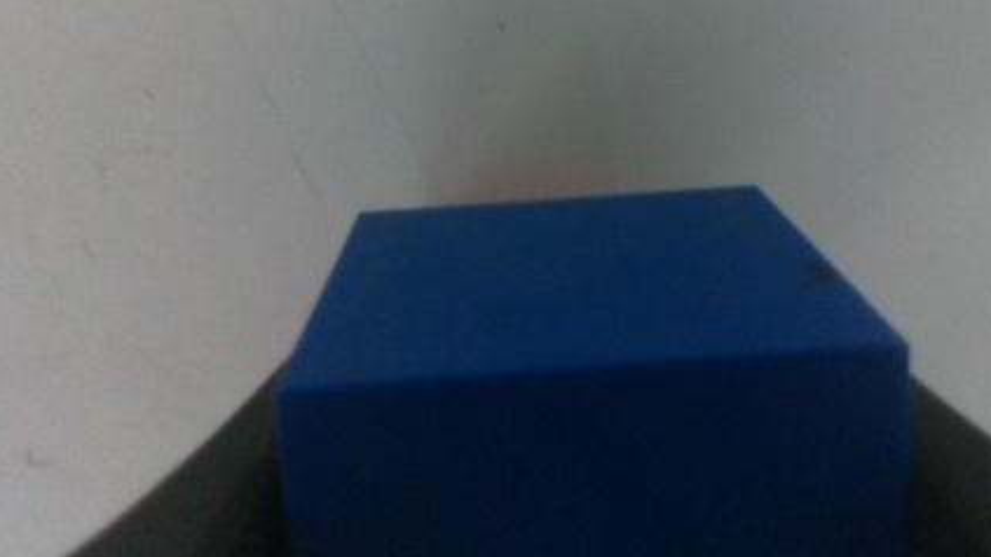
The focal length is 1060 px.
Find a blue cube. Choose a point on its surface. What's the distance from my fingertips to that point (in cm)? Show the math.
Where the fingertips would meet: at (597, 414), depth: about 11.9 cm
Blue cube: at (589, 377), depth: about 11.7 cm
Ahead = object depth - fingertip depth = 11.7 - 11.9 = -0.2 cm
Right of the fingertips: about -0.1 cm
Down from the fingertips: about -0.5 cm
Total distance = sqrt(ahead^2 + right^2 + down^2) = sqrt((-0.2)^2 + (-0.1)^2 + (-0.5)^2) = 0.5 cm
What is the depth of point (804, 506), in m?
0.11
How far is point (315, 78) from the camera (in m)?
0.25
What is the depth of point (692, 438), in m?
0.12
